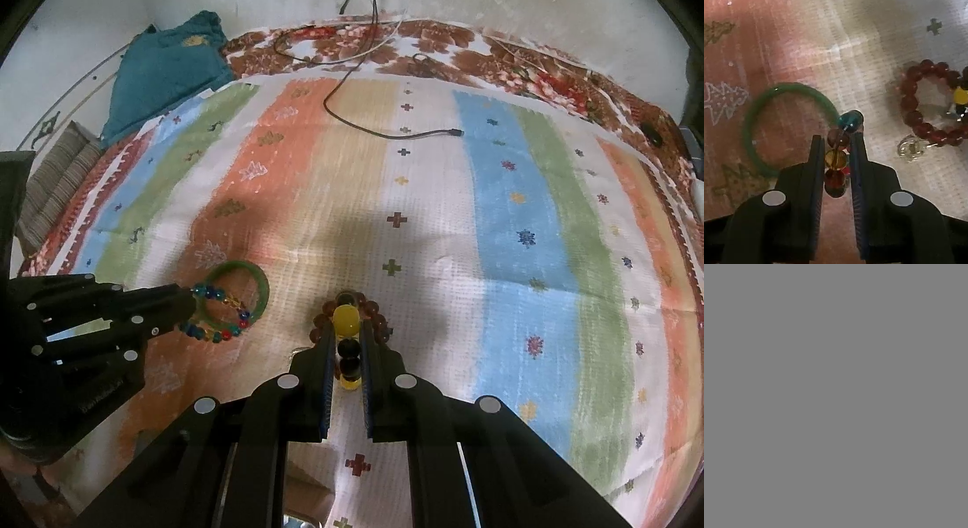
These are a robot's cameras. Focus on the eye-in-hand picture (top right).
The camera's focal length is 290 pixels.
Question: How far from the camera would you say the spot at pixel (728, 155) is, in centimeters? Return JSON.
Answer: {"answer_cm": 20.1}

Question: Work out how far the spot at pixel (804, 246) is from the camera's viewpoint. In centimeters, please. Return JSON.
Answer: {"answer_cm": 6.9}

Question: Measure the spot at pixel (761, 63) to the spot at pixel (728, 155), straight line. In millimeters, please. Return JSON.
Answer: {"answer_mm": 77}

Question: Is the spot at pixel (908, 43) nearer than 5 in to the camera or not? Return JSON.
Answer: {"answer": false}

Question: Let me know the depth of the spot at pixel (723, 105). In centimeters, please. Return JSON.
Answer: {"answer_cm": 21.0}

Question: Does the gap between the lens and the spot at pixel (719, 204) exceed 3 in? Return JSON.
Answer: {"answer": true}

